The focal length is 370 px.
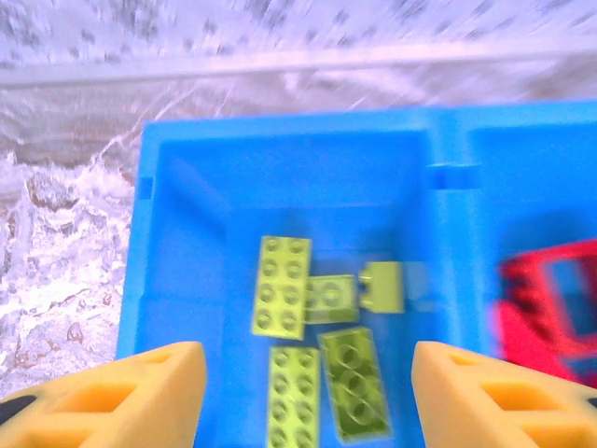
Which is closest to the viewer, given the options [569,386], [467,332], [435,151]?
[569,386]

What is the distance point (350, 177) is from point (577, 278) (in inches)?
6.79

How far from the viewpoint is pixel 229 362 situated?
0.26 metres

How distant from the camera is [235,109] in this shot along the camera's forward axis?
0.32 metres

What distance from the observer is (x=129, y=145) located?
317 millimetres

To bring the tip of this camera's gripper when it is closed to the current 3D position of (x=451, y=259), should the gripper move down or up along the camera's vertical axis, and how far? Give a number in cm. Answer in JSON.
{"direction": "up", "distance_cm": 2.0}

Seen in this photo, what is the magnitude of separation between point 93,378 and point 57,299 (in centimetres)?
26.9

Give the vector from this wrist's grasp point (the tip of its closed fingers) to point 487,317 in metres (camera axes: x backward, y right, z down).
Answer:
(-0.056, 0.074, 0.003)

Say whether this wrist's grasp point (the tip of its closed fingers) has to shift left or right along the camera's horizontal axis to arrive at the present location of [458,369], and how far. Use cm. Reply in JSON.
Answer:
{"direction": "right", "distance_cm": 3.0}

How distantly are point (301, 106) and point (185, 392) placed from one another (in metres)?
0.27

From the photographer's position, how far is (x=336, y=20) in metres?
0.31

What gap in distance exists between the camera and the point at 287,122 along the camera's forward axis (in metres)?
0.18

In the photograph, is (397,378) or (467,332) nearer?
(467,332)

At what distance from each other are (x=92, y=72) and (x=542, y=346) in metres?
0.42

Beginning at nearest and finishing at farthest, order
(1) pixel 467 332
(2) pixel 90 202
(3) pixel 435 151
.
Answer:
1. (1) pixel 467 332
2. (3) pixel 435 151
3. (2) pixel 90 202

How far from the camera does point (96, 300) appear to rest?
28.4 cm

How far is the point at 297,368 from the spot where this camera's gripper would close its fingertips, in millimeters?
153

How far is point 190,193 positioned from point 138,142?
0.14 m

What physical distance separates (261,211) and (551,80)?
259mm

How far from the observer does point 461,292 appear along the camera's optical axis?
0.500 ft

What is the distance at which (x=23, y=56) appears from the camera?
1.169 feet

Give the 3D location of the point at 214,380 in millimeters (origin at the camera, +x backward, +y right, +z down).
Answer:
(-246, -60, 105)

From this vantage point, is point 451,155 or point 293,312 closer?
point 451,155

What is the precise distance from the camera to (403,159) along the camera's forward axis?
0.649 feet

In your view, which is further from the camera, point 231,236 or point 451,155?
point 231,236

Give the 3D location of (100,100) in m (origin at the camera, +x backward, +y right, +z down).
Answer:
(-0.334, -0.187, -0.114)

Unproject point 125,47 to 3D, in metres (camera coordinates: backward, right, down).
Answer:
(-0.343, -0.168, -0.168)
